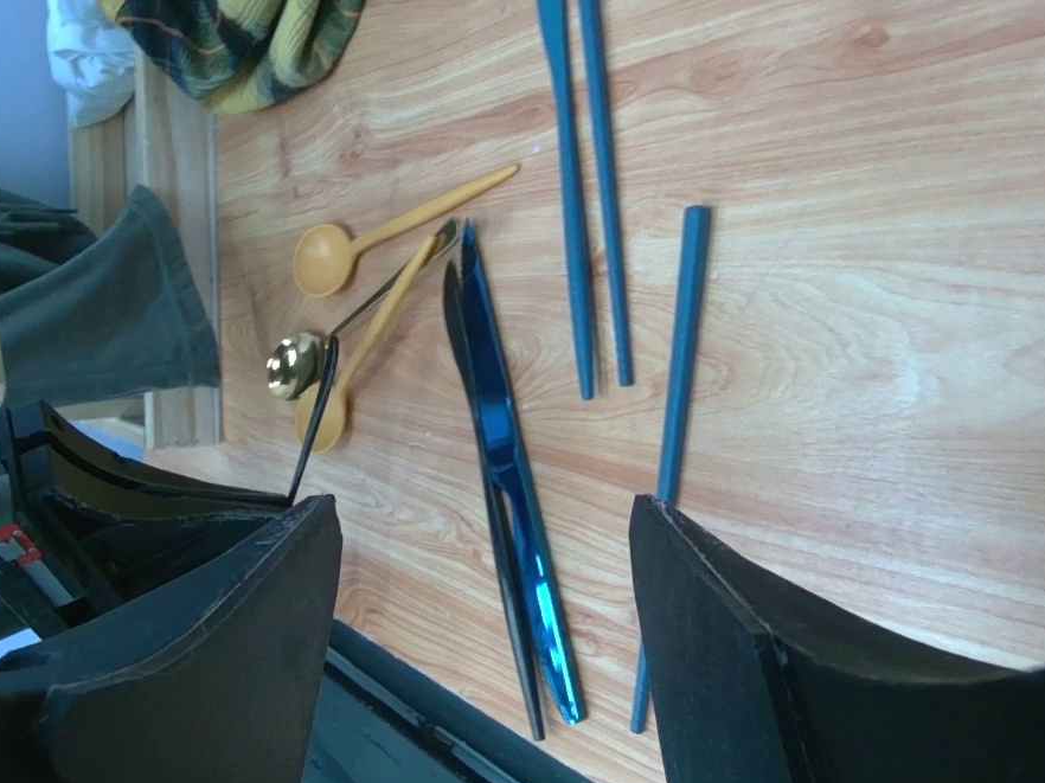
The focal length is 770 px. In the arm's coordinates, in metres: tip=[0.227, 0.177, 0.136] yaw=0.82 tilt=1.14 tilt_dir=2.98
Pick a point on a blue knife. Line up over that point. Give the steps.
Blue knife: at (501, 448)
Spot straight below the gripper: (806, 471)
Gap right in the image ≈ -0.134 m
Gap up in the image ≈ 0.002 m
Image right, in the arm's axes = (cos(yaw), sin(yaw)) = (cos(0.82), sin(0.82)) = (0.682, 0.731)
Image up, in the arm's axes = (-sin(yaw), cos(yaw)) = (-0.731, 0.682)
Move = gap right × image right + gap up × image up = -0.134 × (0.682, 0.731) + 0.002 × (-0.731, 0.682) = (-0.093, -0.097) m
Target = tip + move = (0.227, 0.177) + (-0.093, -0.097) = (0.134, 0.080) m
Distance to move = √((-0.093)² + (-0.097)²) = 0.134 m
Lined up to begin with (within 0.02 m)? 0.134 ≥ 0.02, so no
